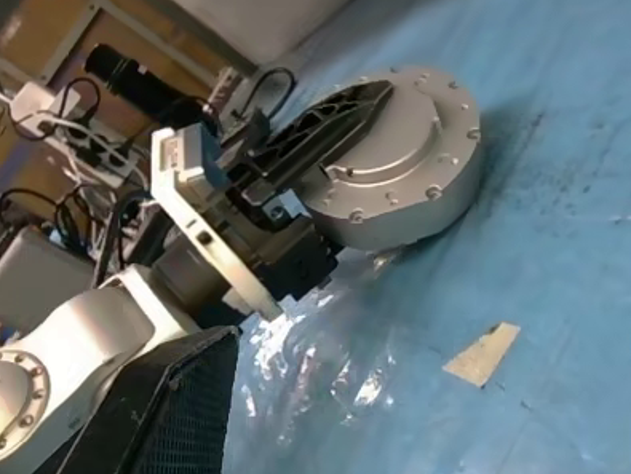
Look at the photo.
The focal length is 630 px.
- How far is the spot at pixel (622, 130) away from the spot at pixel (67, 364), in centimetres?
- Roughly 21.8 centimetres in a straight line.
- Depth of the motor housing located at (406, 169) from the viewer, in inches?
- Close to 10.5 inches.
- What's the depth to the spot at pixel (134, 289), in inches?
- 10.7 inches, roughly.
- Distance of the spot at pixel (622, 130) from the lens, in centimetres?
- It's roughly 22.1 centimetres from the lens.
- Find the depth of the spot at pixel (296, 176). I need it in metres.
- Roughly 0.273 metres from the viewpoint.
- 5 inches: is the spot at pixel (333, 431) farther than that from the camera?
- yes
